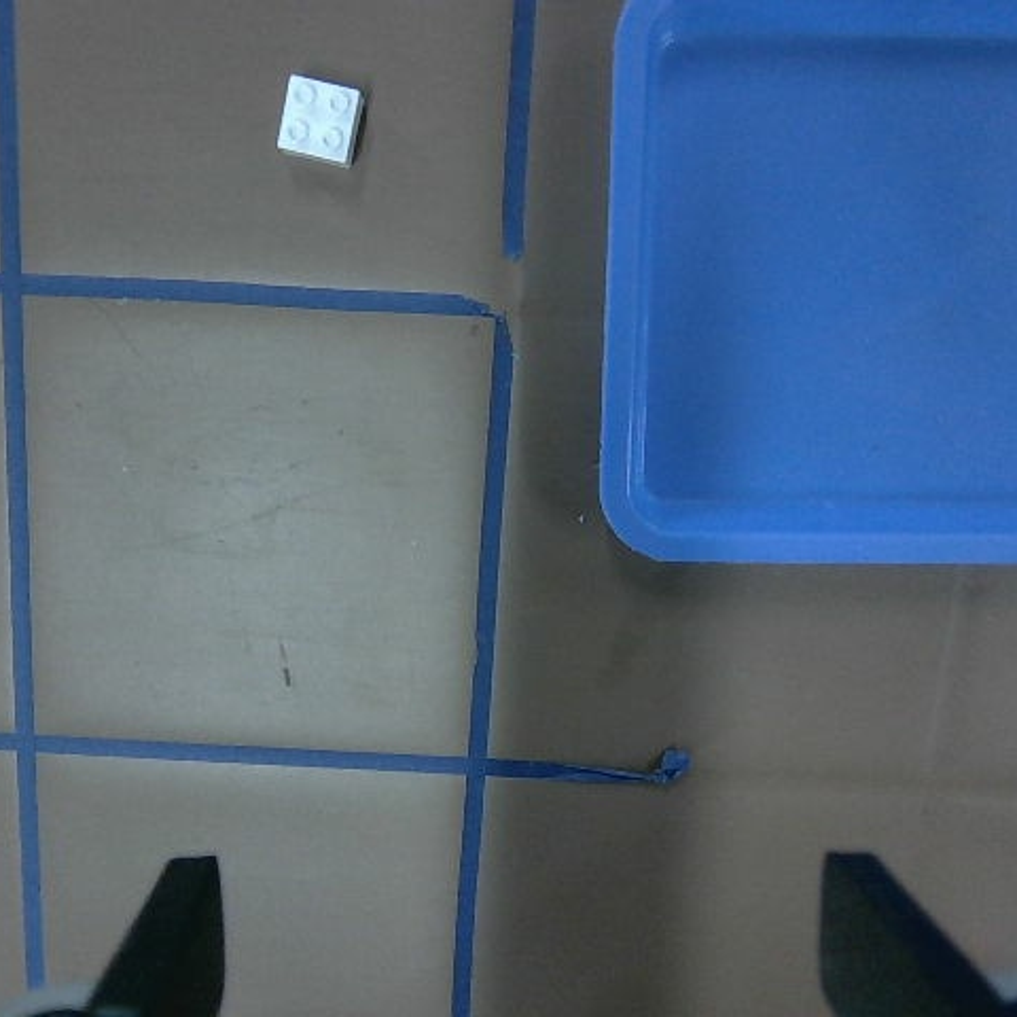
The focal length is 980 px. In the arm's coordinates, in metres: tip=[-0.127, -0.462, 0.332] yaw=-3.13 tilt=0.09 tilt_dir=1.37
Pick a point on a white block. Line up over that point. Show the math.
White block: pixel (320, 121)
Spot straight below the gripper: (488, 498)
Gap right in the picture ~ -0.076 m
Gap up in the picture ~ 0.179 m
Picture right, in the arm's axes = (cos(yaw), sin(yaw)) = (cos(-3.13), sin(-3.13)) = (-1.000, -0.012)
Picture up, in the arm's axes = (-sin(yaw), cos(yaw)) = (0.012, -1.000)
Move = gap right * picture right + gap up * picture up = -0.076 * (-1.000, -0.012) + 0.179 * (0.012, -1.000) = (0.078, -0.178) m
Target = tip + move = (-0.127, -0.462) + (0.078, -0.178) = (-0.049, -0.640) m
Length of the move = sqrt(0.078**2 + (-0.178)**2) = 0.194 m
Already lined up (within 0.02 m)? 0.194 >= 0.02, so no
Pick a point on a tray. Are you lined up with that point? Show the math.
Tray: pixel (865, 270)
Spot straight below the gripper: (488, 498)
Gap right in the picture ~ 0.180 m
Gap up in the picture ~ 0.110 m
Picture right, in the arm's axes = (cos(yaw), sin(yaw)) = (cos(-3.13), sin(-3.13)) = (-1.000, -0.012)
Picture up, in the arm's axes = (-sin(yaw), cos(yaw)) = (0.012, -1.000)
Move = gap right * picture right + gap up * picture up = 0.180 * (-1.000, -0.012) + 0.110 * (0.012, -1.000) = (-0.179, -0.112) m
Target = tip + move = (-0.127, -0.462) + (-0.179, -0.112) = (-0.306, -0.574) m
Length of the move = sqrt((-0.179)**2 + (-0.112)**2) = 0.211 m
Lined up (within 0.02 m)? 0.211 >= 0.02, so no
